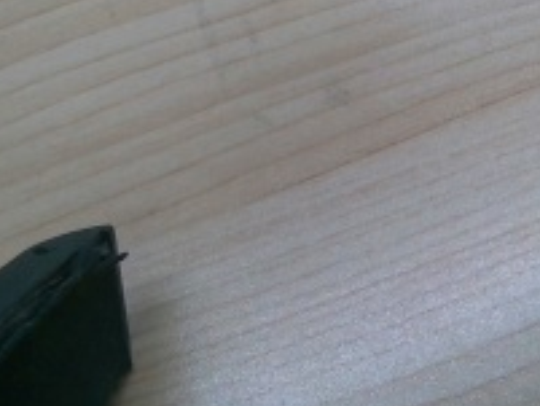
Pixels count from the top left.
Operator: I'm checking: the spot at pixel (x=202, y=103) further than 20 cm from the camera? Return a boolean.
Robot: False
Operator: Estimate how far from the lens the spot at pixel (x=291, y=9) is. Give it in centimetres. Roughly is fine.
Robot: 13
Operator: In three-dimensional space, how far apart are the spot at pixel (x=100, y=100) and the spot at pixel (x=275, y=20)? Give it in centimetres. Roughly is fine.
Robot: 4
Operator: Guess how far the spot at pixel (x=517, y=33) is from the lens. Give it in centimetres. Roughly is fine.
Robot: 12
Operator: Please report the distance between the lens and the spot at pixel (x=498, y=116). Give it in centimetres. Roughly is fine.
Robot: 11
Operator: How far does the camera sit from the spot at pixel (x=100, y=100)? Give it in centimetres. Roughly is fine.
Robot: 13
